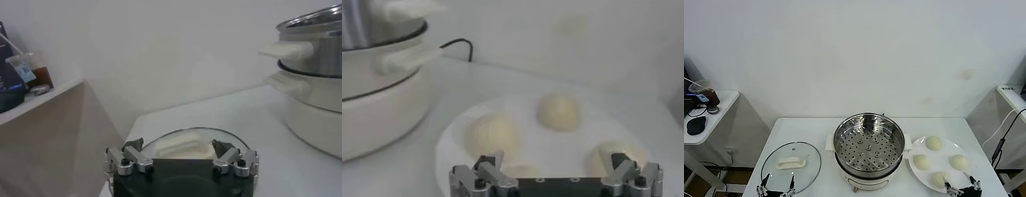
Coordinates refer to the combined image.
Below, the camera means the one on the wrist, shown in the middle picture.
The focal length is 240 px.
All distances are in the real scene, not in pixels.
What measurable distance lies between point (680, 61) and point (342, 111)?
617mm

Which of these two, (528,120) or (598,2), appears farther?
(598,2)

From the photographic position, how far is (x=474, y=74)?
601 mm

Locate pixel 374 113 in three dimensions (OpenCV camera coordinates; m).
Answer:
(-0.171, 0.019, 0.320)

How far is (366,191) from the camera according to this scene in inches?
11.54

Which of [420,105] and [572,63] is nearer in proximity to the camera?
[420,105]

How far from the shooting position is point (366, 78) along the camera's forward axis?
30.2 cm

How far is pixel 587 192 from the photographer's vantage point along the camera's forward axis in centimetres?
14.4

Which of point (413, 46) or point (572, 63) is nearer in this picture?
point (413, 46)

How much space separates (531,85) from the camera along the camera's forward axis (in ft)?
1.95

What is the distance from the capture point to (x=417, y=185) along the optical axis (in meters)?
0.30

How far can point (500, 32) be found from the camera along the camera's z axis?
0.59 m

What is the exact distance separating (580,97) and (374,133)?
0.41 metres

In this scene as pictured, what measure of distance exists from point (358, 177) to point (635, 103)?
556 mm

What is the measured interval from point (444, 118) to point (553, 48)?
0.985ft

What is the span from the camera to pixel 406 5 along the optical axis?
30.3cm

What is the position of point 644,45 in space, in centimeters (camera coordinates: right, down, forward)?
(29.6, -12.0, 51.3)

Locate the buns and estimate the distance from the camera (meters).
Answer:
(559, 112), 0.398 meters
